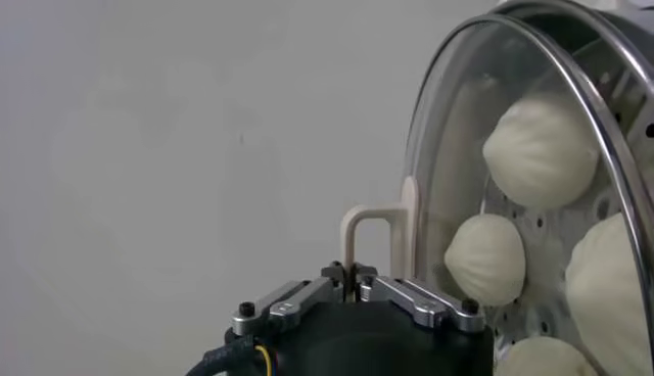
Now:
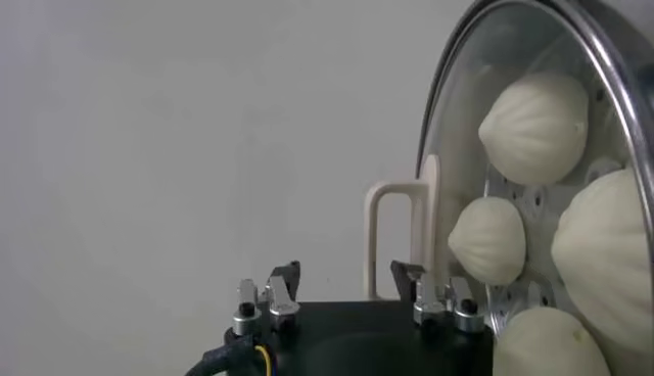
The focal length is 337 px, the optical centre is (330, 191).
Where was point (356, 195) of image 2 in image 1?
[348, 201]
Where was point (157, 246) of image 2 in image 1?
[140, 249]
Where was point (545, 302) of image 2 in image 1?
[544, 328]
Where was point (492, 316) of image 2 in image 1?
hidden
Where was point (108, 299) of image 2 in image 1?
[87, 303]
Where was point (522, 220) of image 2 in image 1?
[522, 240]
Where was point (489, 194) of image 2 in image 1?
[487, 211]
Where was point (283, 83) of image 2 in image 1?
[276, 83]
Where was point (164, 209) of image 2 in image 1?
[148, 211]
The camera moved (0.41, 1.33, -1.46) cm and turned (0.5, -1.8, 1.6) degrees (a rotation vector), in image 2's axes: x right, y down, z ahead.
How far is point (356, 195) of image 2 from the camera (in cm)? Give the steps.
In image 1: (348, 201)
Lens distortion: small
Corrected for the turn = (348, 201) rotated by (-0.5, 1.8, -1.6) degrees = (359, 203)
Parallax in y = 203 − 195 = 8 px, too small to triangulate
Depth ≈ 54.9 cm
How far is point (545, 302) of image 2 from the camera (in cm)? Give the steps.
In image 1: (544, 328)
Lens distortion: small
Corrected for the turn = (544, 328) rotated by (-0.5, 1.8, -1.6) degrees = (564, 328)
Parallax in y = 328 − 302 = 26 px
Pixels from centre = 328 − 191 = 137 px
Depth = (focal length × move down − pixels from centre × move ahead) ÷ parallax = (337 × 1.33 − 137 × (-1.46)) ÷ 26 = (448.21 − (-200.02)) ÷ 26 = 648.23 ÷ 26 = 24.9 cm
